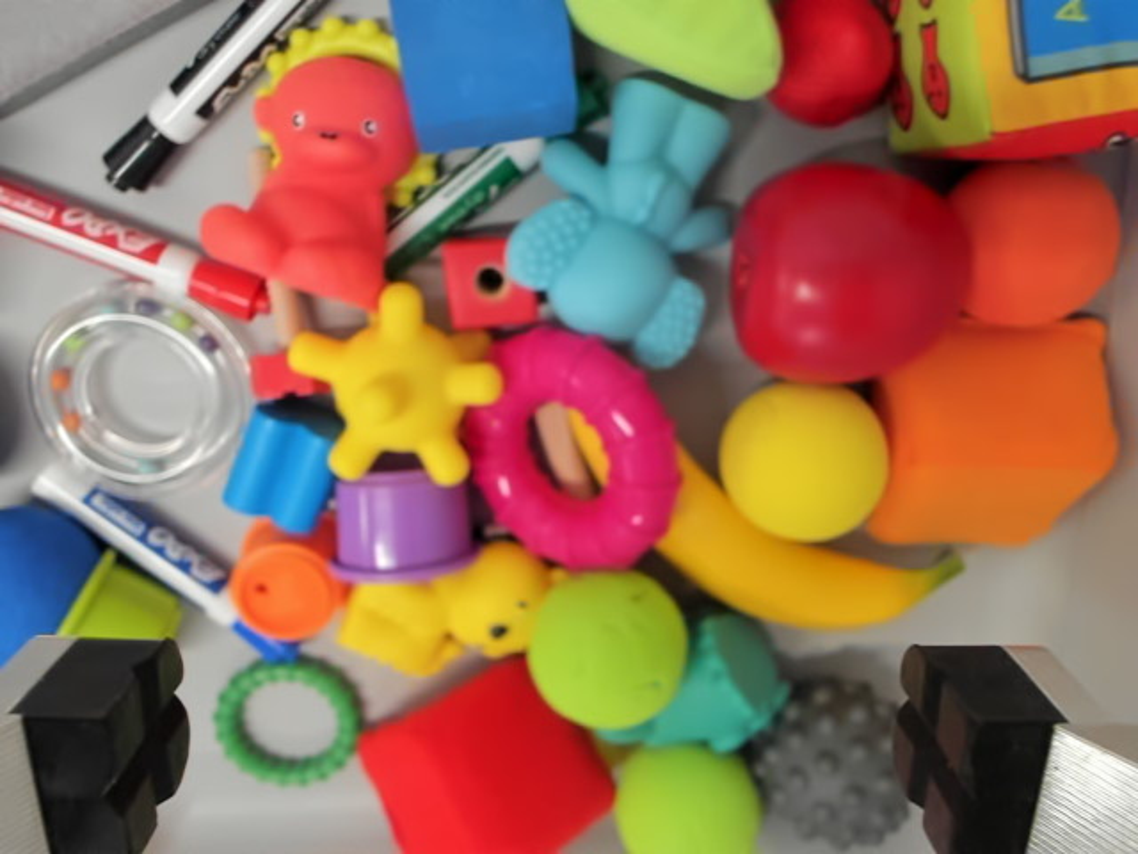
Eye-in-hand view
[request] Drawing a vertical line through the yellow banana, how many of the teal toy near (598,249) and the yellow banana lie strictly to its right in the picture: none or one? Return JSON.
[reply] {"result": "none"}
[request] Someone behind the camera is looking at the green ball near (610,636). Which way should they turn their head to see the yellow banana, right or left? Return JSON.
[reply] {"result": "right"}
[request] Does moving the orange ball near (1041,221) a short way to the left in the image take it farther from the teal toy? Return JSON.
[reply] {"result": "no"}
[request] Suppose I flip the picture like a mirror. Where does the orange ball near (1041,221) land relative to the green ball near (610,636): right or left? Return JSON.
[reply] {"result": "left"}
